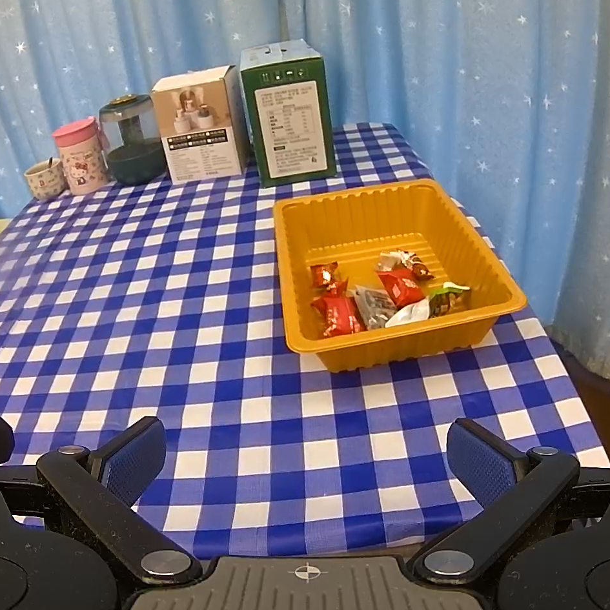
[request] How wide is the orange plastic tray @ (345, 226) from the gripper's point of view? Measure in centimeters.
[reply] 21.7 cm.
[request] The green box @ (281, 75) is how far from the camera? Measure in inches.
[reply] 26.2 in.
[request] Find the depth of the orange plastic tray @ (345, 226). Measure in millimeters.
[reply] 613 mm.
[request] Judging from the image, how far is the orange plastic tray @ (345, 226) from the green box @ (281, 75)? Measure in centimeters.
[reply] 26.6 cm.
